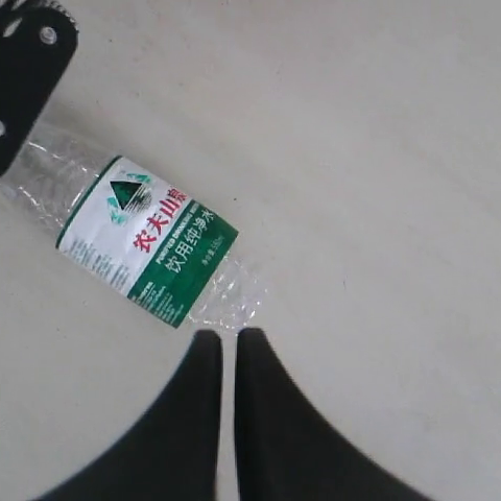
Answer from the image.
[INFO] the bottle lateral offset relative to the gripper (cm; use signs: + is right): -6.8
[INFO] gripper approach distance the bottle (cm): 19.0
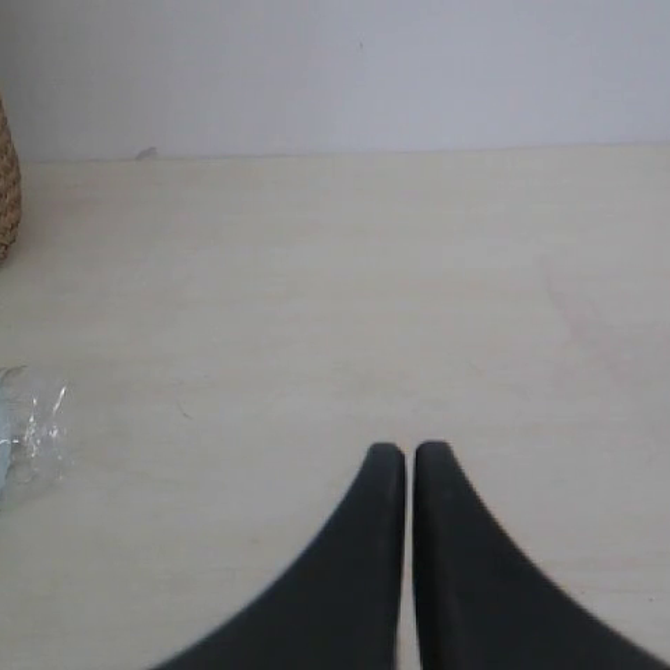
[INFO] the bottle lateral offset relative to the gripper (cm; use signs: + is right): -21.7
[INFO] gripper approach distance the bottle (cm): 24.3
